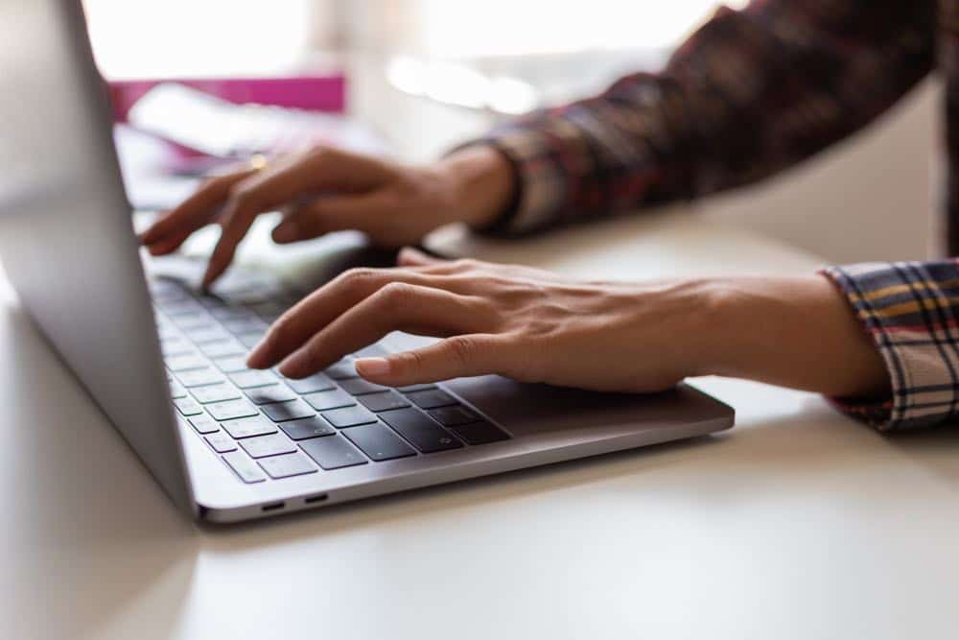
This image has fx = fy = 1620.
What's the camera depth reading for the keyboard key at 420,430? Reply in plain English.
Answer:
Roughly 24.1 inches.
